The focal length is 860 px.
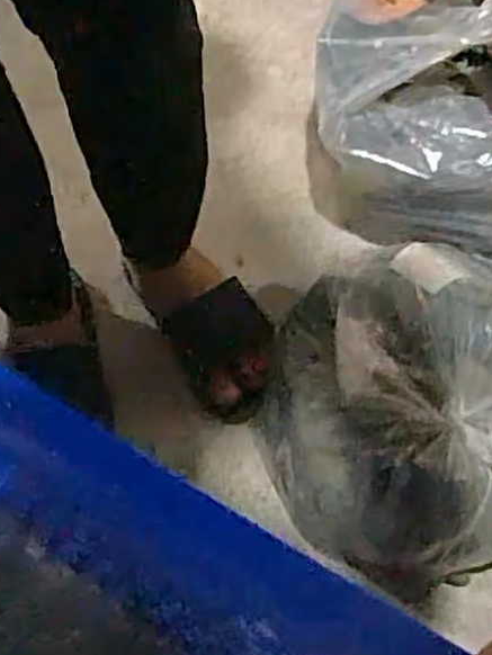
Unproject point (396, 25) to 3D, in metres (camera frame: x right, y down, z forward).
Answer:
(0.157, -0.313, 0.894)

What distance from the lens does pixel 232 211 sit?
3.655ft

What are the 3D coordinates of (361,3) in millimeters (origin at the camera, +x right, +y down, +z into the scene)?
(129, -357, 954)

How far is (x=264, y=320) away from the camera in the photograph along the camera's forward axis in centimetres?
98.0

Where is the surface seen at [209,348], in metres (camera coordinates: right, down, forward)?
(-0.039, 0.024, 0.970)

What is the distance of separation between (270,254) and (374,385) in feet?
1.107

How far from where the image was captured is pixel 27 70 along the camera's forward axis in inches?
29.91

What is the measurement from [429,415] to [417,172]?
0.935 ft

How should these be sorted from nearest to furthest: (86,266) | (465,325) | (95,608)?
(95,608) → (465,325) → (86,266)

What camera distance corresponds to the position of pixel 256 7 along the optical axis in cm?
129.6

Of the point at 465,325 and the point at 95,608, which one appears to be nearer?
the point at 95,608

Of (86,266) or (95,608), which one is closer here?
(95,608)

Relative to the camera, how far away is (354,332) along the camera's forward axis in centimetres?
80.9

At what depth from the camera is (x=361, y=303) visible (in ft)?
2.731

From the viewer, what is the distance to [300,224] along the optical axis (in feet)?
3.543

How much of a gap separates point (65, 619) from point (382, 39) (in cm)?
66.9

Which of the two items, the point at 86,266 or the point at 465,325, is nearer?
the point at 465,325

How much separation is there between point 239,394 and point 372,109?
1.110ft

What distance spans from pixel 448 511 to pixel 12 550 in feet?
1.210

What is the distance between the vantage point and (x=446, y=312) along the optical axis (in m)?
0.787

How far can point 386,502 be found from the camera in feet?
2.300

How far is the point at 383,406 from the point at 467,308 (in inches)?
5.16

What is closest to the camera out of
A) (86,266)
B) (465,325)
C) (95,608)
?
(95,608)
